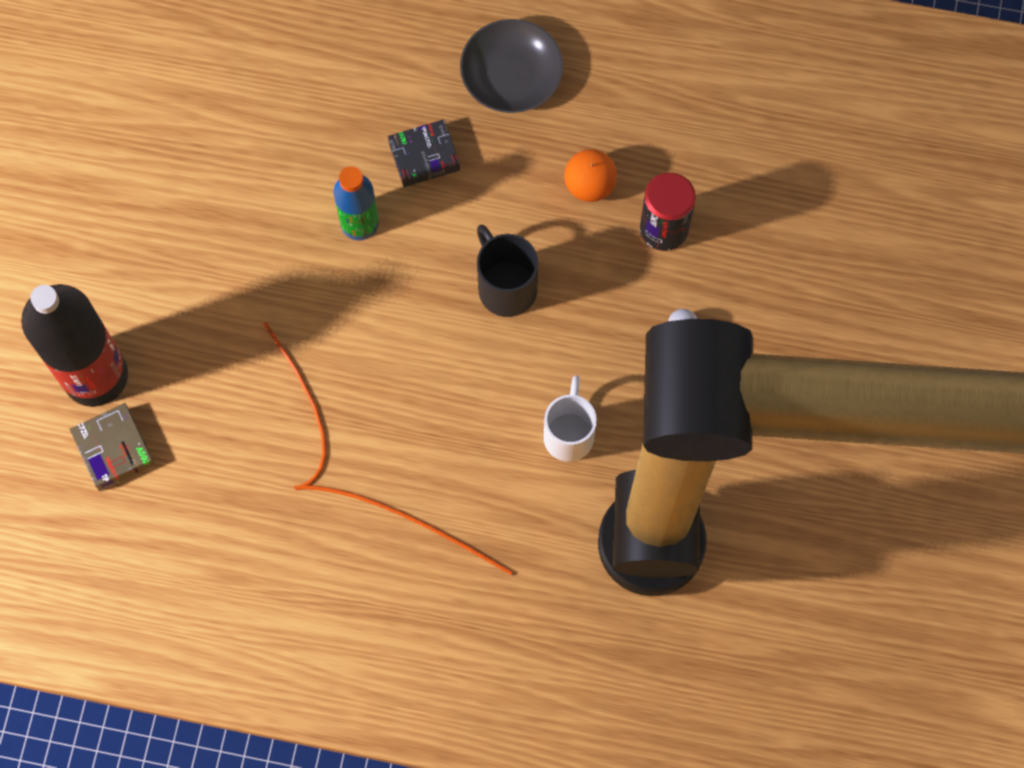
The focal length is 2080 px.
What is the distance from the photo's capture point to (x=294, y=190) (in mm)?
2813

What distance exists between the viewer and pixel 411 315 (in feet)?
9.058

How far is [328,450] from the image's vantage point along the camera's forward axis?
8.882ft

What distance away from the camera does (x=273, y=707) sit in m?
2.611

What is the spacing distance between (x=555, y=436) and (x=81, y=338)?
0.623 metres

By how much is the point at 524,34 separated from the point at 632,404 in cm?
54.6

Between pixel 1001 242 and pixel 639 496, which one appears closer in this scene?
pixel 639 496

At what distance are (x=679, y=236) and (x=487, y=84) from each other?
1.156 feet

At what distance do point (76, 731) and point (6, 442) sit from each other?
70.8cm

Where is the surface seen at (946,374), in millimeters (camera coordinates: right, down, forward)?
(420, -9, 2010)

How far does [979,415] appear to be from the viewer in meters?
1.997

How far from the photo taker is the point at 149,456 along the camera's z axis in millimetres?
2677

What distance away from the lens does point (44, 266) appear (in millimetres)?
2782

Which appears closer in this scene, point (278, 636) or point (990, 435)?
point (990, 435)

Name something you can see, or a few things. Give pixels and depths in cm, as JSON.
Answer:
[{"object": "bottle", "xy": [74, 344], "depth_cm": 250.2}, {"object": "bowl", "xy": [511, 65], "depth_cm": 286.2}]

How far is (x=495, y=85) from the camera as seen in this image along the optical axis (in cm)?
285.3

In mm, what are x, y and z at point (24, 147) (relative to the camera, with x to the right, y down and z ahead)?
(-665, -322, 2832)

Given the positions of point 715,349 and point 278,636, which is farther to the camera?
point 278,636
